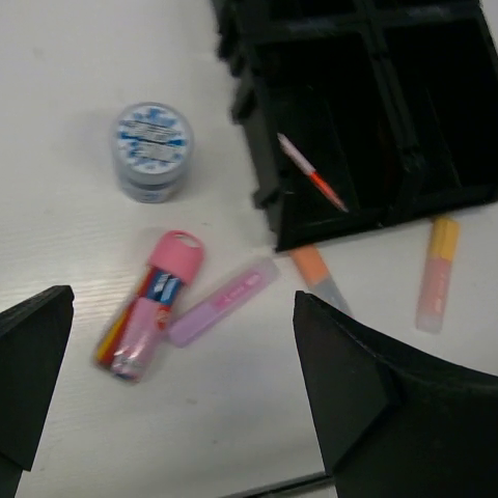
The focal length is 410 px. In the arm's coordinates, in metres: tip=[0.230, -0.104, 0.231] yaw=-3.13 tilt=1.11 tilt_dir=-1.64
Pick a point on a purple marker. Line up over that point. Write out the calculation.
Purple marker: pixel (255, 279)
Where the gripper would land: (155, 321)
Offset right in the picture ≈ 0.089 m
Offset up in the picture ≈ 0.041 m
Picture right, in the arm's axes = (cos(yaw), sin(yaw)) = (cos(-3.13), sin(-3.13)) = (-1.000, -0.012)
Picture up, in the arm's axes = (-sin(yaw), cos(yaw)) = (0.012, -1.000)
Move = offset right · picture right + offset up · picture up = 0.089 · (-1.000, -0.012) + 0.041 · (0.012, -1.000) = (-0.089, -0.042) m
Target = tip + move = (0.230, -0.104) + (-0.089, -0.042) = (0.141, -0.146) m
Length of the move = √((-0.089)² + (-0.042)²) = 0.098 m
Lined up before the move (within 0.02 m)? 0.098 ≥ 0.02, so no
